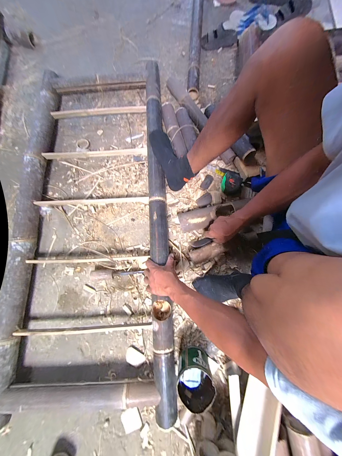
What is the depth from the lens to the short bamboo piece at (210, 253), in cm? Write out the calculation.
Edges: (189, 260), (224, 246)
Real span across the line of sight ~ 14.2 cm
Span in the image = sqrt((224 - 189)**2 + (260 - 246)**2) = 38 px
Focal length ~ 150 px
Depth = focal length * real span / span in the image = 150 * 14.2 / 38 = 56.1 cm
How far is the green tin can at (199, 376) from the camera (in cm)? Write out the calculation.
Edges: (186, 348), (202, 413)
Real span across the line of sight ~ 20.7 cm
Span in the image = sqrt((202 - 186)**2 + (413 - 348)**2) = 67 px
Depth = focal length * real span / span in the image = 150 * 20.7 / 67 = 46.3 cm
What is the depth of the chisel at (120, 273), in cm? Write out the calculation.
Edges: (90, 275), (143, 272)
Real span across the line of sight ~ 20.2 cm
Span in the image = sqrt((143 - 90)**2 + (275 - 272)**2) = 53 px
Depth = focal length * real span / span in the image = 150 * 20.2 / 53 = 57.2 cm
